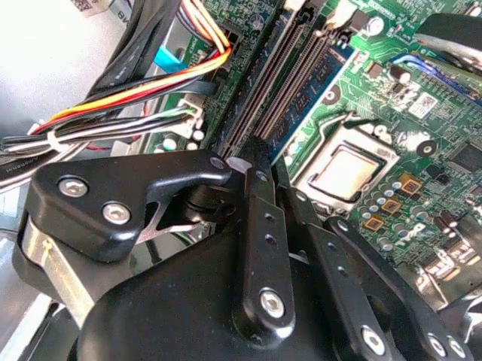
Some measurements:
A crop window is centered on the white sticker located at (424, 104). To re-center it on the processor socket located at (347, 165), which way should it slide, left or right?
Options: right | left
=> left
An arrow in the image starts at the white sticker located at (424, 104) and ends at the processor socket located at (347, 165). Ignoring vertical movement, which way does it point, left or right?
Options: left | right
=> left
